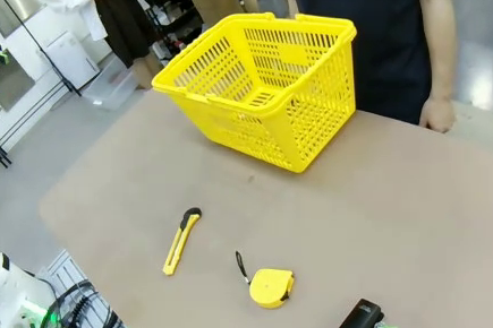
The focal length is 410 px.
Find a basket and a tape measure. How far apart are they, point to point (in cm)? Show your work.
Basket: pixel (262, 88), depth ≈ 93.9 cm
Tape measure: pixel (268, 287), depth ≈ 59.6 cm
Difference across the image ≈ 40.1 cm
Depth difference = 93.9 − 59.6 = 34.3 cm
Distance = √(difference across the image² + depth difference²) = √(40.1² + 34.3²) = 52.8 cm
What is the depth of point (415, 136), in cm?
69.3
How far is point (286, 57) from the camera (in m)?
0.817
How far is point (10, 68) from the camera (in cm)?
340.6
